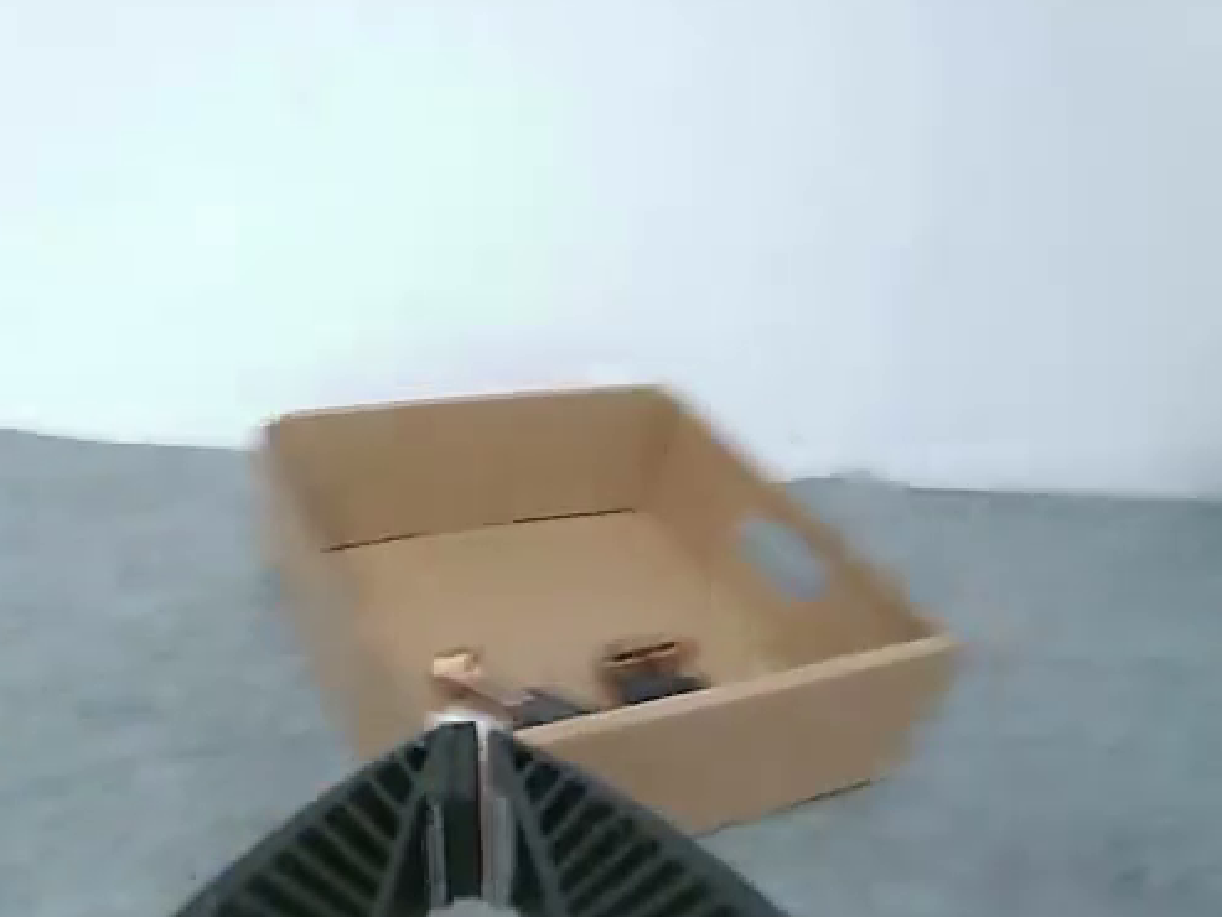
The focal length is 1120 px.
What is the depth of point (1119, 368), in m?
0.602
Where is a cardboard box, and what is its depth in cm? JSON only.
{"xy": [529, 526], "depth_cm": 50.8}
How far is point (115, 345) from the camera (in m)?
0.489
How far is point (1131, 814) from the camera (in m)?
0.426
